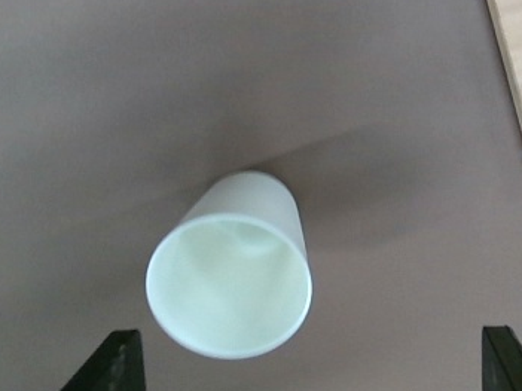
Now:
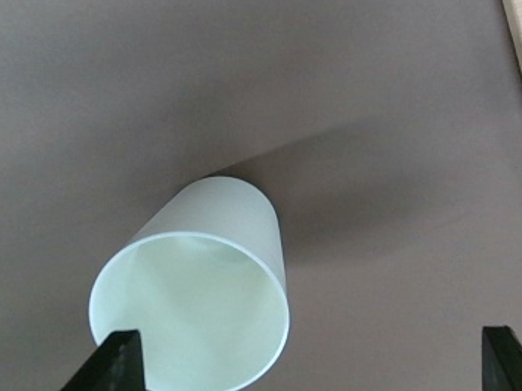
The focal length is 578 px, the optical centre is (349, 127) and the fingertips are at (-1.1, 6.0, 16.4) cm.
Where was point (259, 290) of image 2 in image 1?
[283, 269]
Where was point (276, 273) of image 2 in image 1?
[301, 252]
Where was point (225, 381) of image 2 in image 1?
[254, 341]
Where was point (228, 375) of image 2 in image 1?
[257, 336]
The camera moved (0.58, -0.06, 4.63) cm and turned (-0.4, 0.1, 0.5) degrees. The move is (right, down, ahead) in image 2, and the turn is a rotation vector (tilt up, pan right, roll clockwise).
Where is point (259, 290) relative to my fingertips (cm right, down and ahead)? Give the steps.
Match in image 1: (283, 269)
Lens distortion: small
With the camera's turn undone = (283, 269) rotated by (0.4, -0.1, -0.5) degrees = (283, 265)
Parallax in y = 265 - 290 = -25 px
Pixels from centre = 265 - 127 = 138 px
Depth = (focal length * move down - pixels from centre * move ahead) / parallax = (578 * (-0.06) - 138 * 4.63) / (-25) = (-34.68 - 638.94) / (-25) = -673.62 / (-25) = 26.9 cm
Right of the camera = (x - centre x) * depth / focal length = (259 - 349) * 26.9 / 578 = -4.2 cm
Down from the camera = (y - centre y) * depth / focal length = (290 - 127) * 26.9 / 578 = 7.6 cm
Offset = (right, down, depth) - fingertips = (-4.2, 7.6, 26.9) - (-1.1, 6.0, 16.4) = (-3.1, 1.6, 10.5) cm
Is that point where the fingertips would close? no
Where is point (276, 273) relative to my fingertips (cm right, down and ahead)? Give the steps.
Match in image 1: (301, 252)
Lens distortion: small
With the camera's turn undone = (301, 252) rotated by (0.4, -0.1, -0.5) degrees = (301, 248)
Parallax in x = 301 - 276 = 25 px
Pixels from centre = 301 - 349 = -48 px
Depth = (focal length * move right - pixels from centre * move ahead) / parallax = (578 * 0.58 - (-48) * 4.63) / 25 = (335.24 - (-222.24)) / 25 = 557.48 / 25 = 22.3 cm
Right of the camera = (x - centre x) * depth / focal length = (276 - 349) * 22.3 / 578 = -2.8 cm
Down from the camera = (y - centre y) * depth / focal length = (273 - 127) * 22.3 / 578 = 5.6 cm
Offset = (right, down, depth) - fingertips = (-2.8, 5.6, 22.3) - (-1.1, 6.0, 16.4) = (-1.7, -0.4, 5.9) cm
Is that point where the fingertips would close? no
